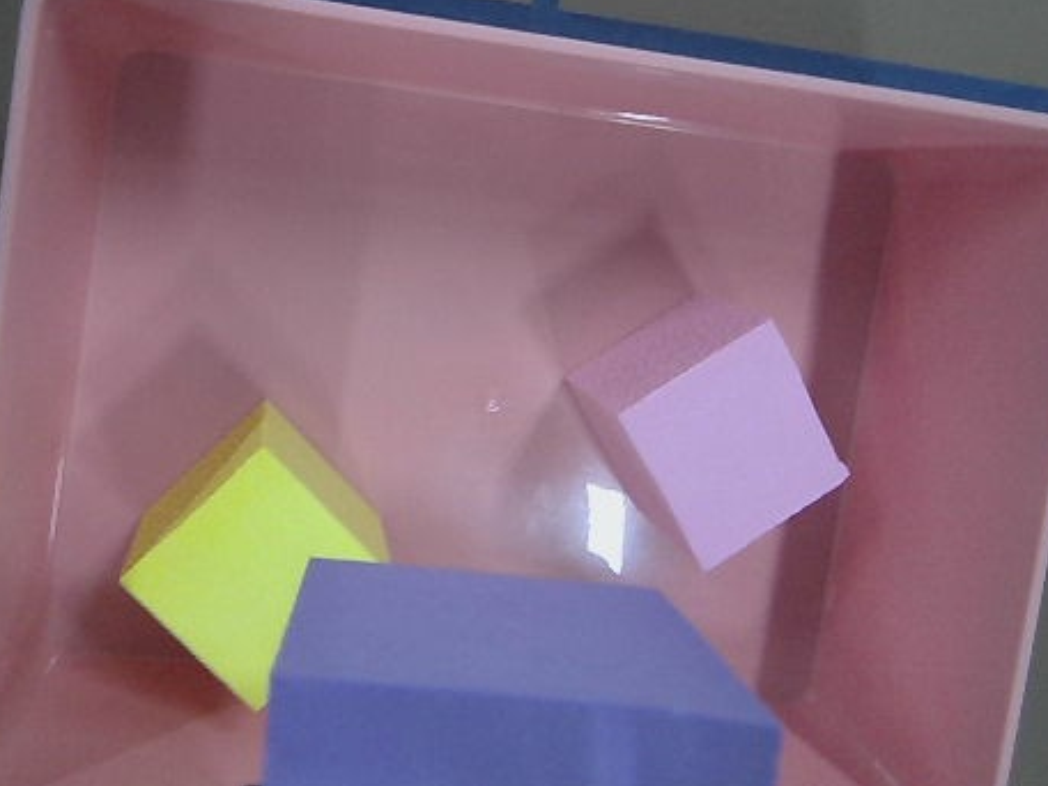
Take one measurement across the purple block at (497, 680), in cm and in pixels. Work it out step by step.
Physical size ≈ 5.9 cm
Endpoints: (272, 680), (738, 680)
Size in the image = 738 − 272 = 466 px
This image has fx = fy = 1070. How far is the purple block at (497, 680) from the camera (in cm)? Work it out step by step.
Distance = focal length × physical size / size in the image = 1070 × 5.9 / 466 = 13.5 cm
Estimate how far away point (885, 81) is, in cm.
41.9
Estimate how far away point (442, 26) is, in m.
0.29
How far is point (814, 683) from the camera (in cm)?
43.4
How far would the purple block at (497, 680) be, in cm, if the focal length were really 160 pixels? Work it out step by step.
Distance = focal length × physical size / size in the image = 160 × 5.9 / 466 = 2.0 cm
